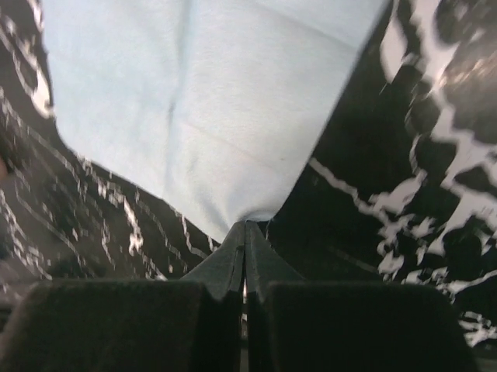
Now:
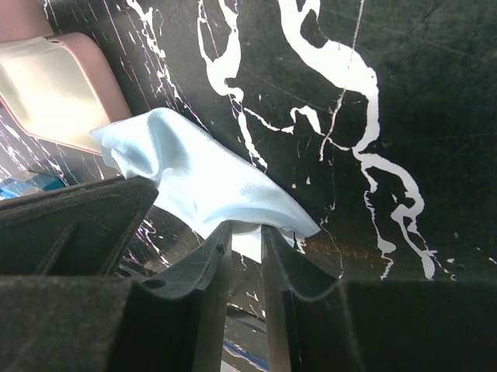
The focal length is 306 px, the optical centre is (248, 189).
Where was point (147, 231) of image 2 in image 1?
[37, 261]
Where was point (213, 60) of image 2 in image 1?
[33, 92]
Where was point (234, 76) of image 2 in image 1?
[48, 101]
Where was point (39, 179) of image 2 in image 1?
out of view
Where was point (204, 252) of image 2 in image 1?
on the gripper
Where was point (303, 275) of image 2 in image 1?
on the gripper
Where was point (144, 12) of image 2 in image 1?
out of view
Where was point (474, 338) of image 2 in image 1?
on the gripper
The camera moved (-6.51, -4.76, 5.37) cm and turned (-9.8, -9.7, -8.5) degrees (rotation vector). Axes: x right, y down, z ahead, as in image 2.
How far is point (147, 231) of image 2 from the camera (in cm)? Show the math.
Match in image 1: (37, 261)
Lens distortion: small
With the camera's turn undone = (37, 261) rotated by (9.8, 9.7, 8.5) degrees = (105, 179)
Disparity in y = 179 - 231 = -52 px
Pixels from centre = 179 - 189 = -10 px
Depth = (focal length × move down - pixels from centre × move ahead) / disparity = (306 × (-4.76) - (-10) × 5.37) / (-52) = (-1456.56 - (-53.7)) / (-52) = -1402.86 / (-52) = 27.0 cm
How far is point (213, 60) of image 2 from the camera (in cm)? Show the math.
Match in image 1: (33, 92)
Lens distortion: small
With the camera's turn undone = (33, 92) rotated by (9.8, 9.7, 8.5) degrees = (109, 16)
Disparity in x = 109 - 213 = -104 px
Pixels from centre = 109 - 248 = -139 px
Depth = (focal length × move right - pixels from centre × move ahead) / disparity = (306 × (-6.51) - (-139) × 5.37) / (-104) = (-1992.06 - (-746.43)) / (-104) = -1245.63 / (-104) = 12.0 cm
